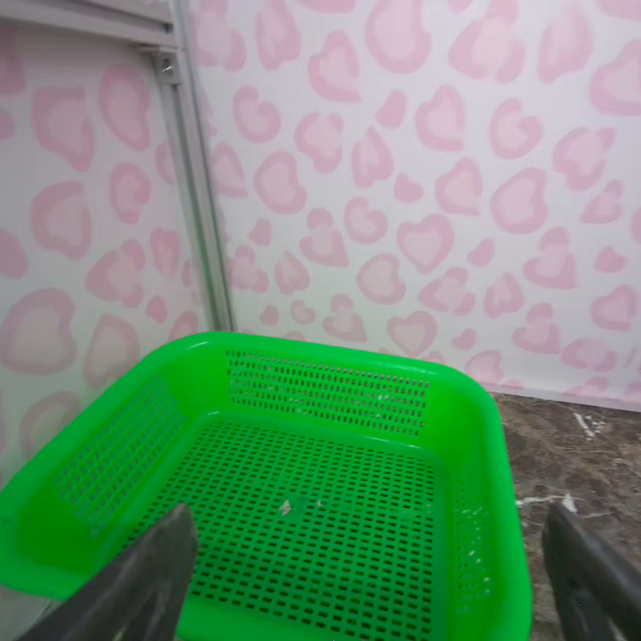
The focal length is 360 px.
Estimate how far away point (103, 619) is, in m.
0.06
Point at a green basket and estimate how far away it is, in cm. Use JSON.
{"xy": [330, 457], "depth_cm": 40.6}
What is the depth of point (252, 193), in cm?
47.7
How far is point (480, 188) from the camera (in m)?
0.43
